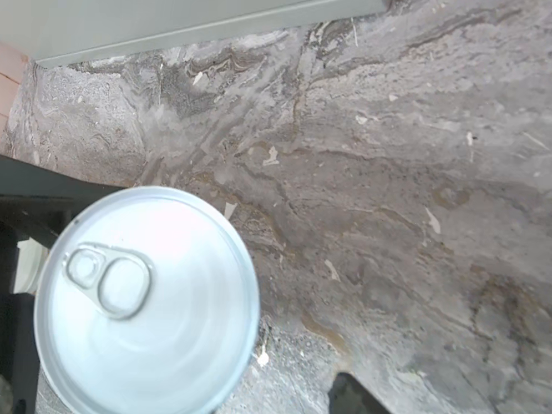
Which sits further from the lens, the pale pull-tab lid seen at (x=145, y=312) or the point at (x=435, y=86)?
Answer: The point at (x=435, y=86)
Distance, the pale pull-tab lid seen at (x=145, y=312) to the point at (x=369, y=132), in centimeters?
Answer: 17.4 centimeters
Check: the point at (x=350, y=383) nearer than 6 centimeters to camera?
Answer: No
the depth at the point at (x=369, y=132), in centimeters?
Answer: 24.4 centimeters
